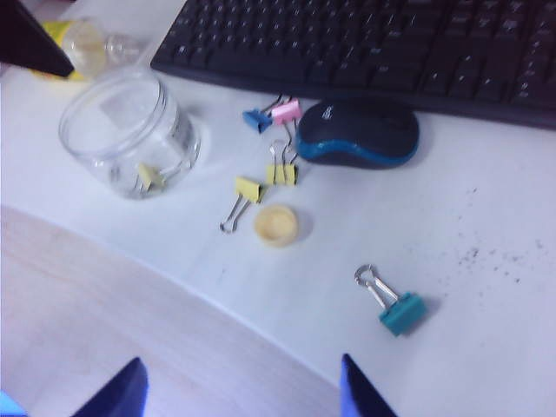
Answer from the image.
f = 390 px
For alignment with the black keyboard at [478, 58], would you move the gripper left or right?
right

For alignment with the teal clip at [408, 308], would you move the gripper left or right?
right

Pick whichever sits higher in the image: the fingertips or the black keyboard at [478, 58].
the black keyboard at [478, 58]

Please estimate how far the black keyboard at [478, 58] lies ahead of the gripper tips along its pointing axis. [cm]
26.5 centimeters

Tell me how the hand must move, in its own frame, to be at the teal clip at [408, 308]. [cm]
8.2 centimeters to the right, 9.5 centimeters down, 11.1 centimeters forward

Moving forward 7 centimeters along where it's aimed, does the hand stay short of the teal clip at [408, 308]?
yep

